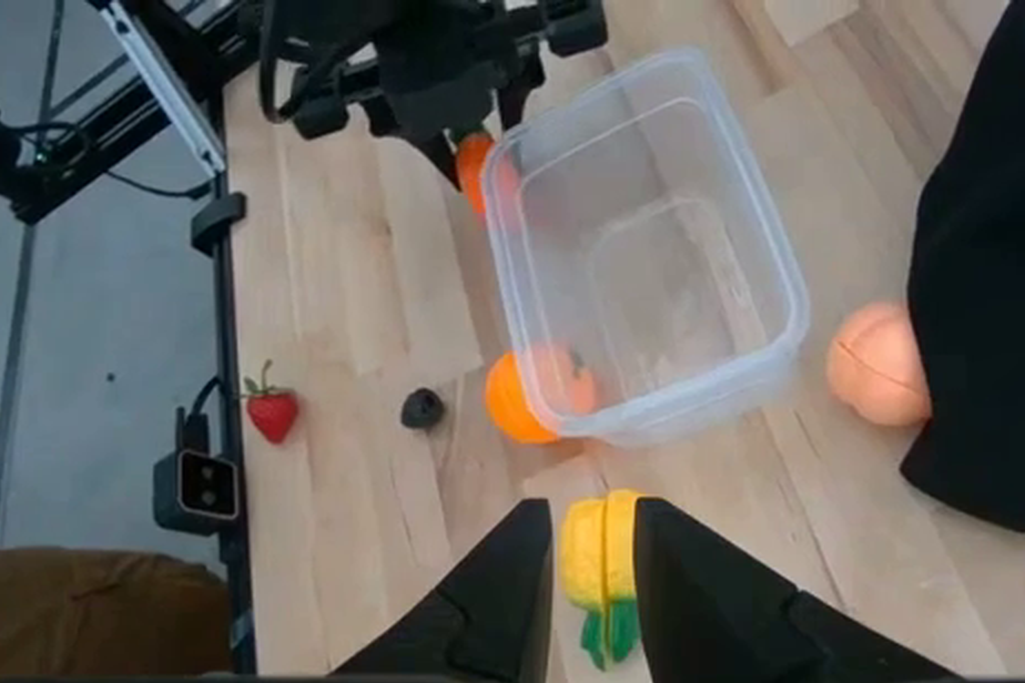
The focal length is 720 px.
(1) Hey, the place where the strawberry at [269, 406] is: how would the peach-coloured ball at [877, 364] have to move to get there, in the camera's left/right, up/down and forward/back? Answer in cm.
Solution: left by 31.7; down by 1.8; forward by 18.8
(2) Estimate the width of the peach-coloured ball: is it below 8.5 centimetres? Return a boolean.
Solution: true
